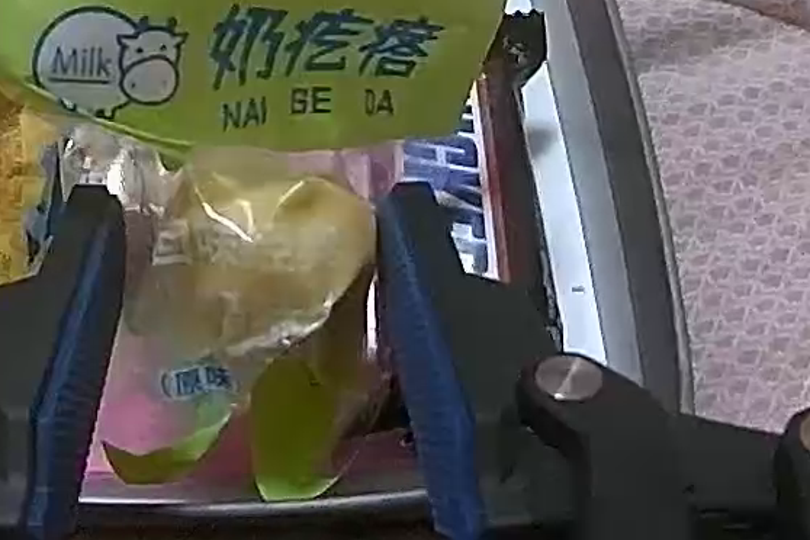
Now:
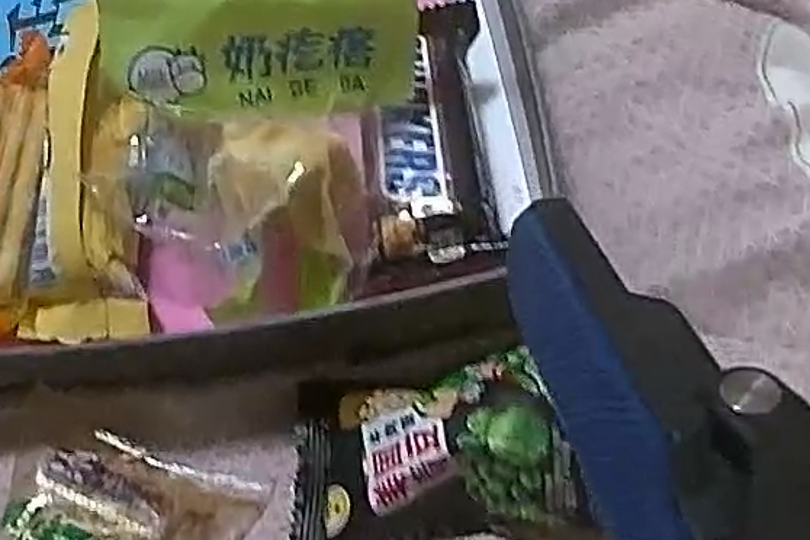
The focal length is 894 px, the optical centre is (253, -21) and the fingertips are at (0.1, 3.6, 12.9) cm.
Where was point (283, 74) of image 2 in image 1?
[287, 78]
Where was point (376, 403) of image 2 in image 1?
out of view
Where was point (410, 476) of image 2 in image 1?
out of view
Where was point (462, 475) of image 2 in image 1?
out of view
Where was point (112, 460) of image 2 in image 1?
out of view
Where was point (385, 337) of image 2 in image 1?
[400, 512]
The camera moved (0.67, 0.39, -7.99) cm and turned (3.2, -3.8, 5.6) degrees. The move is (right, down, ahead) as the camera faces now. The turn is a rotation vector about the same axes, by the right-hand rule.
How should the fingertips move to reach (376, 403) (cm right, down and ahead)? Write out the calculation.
Same point in image 1: out of view, so can't triangulate
Estimated depth ≈ 17.8 cm
Right of the camera ≈ 2.7 cm
Down from the camera ≈ 9.2 cm
From the fingertips = (right, down, depth) - fingertips = (2.7, 9.2, 17.8) - (0.1, 3.6, 12.9) = (2.6, 5.6, 4.9) cm
Between the fingers? no
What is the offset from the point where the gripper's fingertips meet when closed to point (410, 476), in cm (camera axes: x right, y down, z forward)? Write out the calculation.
Same point in image 1: out of view, so can't triangulate
Estimated depth ≈ 15.7 cm
Right of the camera ≈ 3.1 cm
Down from the camera ≈ 10.0 cm
From the fingertips = (right, down, depth) - fingertips = (3.1, 10.0, 15.7) - (0.1, 3.6, 12.9) = (3.0, 6.4, 2.8) cm
Between the fingers? no
